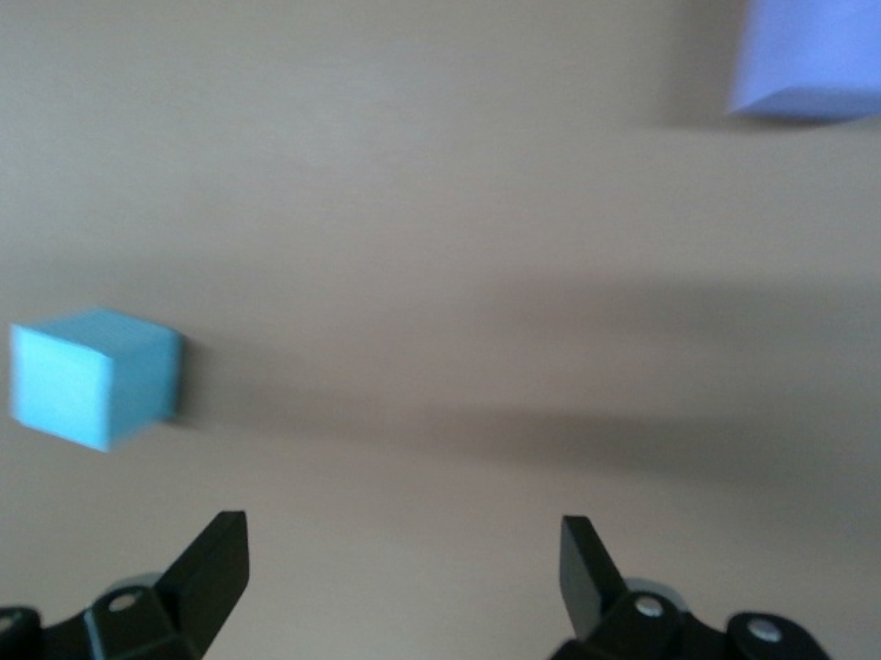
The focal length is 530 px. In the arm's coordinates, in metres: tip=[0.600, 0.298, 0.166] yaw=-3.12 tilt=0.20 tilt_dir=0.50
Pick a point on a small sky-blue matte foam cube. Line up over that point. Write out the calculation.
Small sky-blue matte foam cube: pixel (97, 371)
Going straight down, the gripper lands at: (470, 375)
Error right in the image ≈ -0.201 m
Error up in the image ≈ 0.013 m
Image right, in the arm's axes = (cos(yaw), sin(yaw)) = (cos(-3.12), sin(-3.12)) = (-1.000, -0.022)
Image up, in the arm's axes = (-sin(yaw), cos(yaw)) = (0.022, -1.000)
Move = error right · image right + error up · image up = -0.201 · (-1.000, -0.022) + 0.013 · (0.022, -1.000) = (0.201, -0.009) m
Target = tip + move = (0.600, 0.298) + (0.201, -0.009) = (0.801, 0.289) m
Distance to move = √(0.201² + (-0.009)²) = 0.201 m
Already lined up (within 0.02 m)? 0.201 ≥ 0.02, so no
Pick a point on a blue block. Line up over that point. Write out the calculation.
Blue block: pixel (808, 65)
Going straight down, the gripper lands at: (470, 375)
Error right in the image ≈ 0.143 m
Error up in the image ≈ 0.151 m
Image right, in the arm's axes = (cos(yaw), sin(yaw)) = (cos(-3.12), sin(-3.12)) = (-1.000, -0.022)
Image up, in the arm's axes = (-sin(yaw), cos(yaw)) = (0.022, -1.000)
Move = error right · image right + error up · image up = 0.143 · (-1.000, -0.022) + 0.151 · (0.022, -1.000) = (-0.140, -0.154) m
Target = tip + move = (0.600, 0.298) + (-0.140, -0.154) = (0.460, 0.144) m
Distance to move = √((-0.140)² + (-0.154)²) = 0.208 m
Already lined up (within 0.02 m)? 0.208 ≥ 0.02, so no
